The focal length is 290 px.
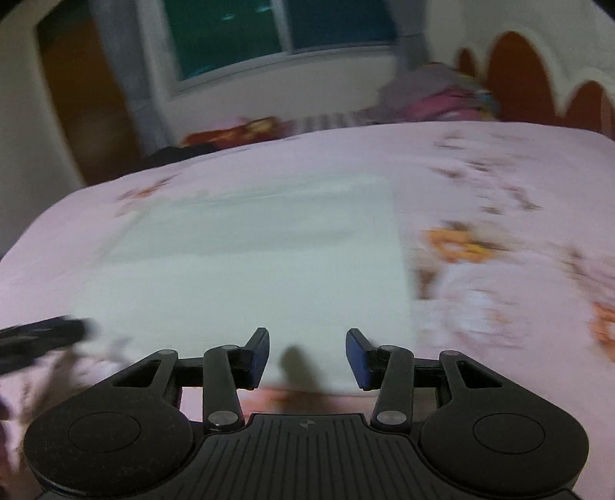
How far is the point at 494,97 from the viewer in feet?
3.44

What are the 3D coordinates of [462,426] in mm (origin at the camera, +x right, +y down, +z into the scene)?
(34, 35, 50)

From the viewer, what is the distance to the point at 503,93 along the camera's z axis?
0.97m

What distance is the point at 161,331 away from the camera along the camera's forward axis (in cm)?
21.6

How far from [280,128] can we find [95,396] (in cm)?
161.1

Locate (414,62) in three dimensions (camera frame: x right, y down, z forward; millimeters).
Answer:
(661, -1284, 1370)

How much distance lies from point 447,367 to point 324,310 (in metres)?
0.14

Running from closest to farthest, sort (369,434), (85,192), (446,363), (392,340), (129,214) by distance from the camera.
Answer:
(369,434) → (446,363) → (392,340) → (129,214) → (85,192)

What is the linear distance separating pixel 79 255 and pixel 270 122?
1175 mm

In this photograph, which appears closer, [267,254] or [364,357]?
[364,357]

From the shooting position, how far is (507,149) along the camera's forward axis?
0.38m

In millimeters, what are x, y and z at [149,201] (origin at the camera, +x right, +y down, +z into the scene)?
(-274, -112, 428)

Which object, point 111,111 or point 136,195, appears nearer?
point 136,195

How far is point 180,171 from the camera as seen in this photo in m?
0.50

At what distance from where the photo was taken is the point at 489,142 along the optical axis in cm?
41.2

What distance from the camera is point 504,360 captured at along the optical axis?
15.0cm

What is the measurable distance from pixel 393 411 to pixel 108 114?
244.4 centimetres

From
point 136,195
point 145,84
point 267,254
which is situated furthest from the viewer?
point 145,84

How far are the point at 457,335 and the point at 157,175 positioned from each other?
60.4 cm

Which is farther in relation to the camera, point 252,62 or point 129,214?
point 252,62

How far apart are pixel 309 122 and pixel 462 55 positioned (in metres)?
1.09

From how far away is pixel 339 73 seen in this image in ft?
4.99

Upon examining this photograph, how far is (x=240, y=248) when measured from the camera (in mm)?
283
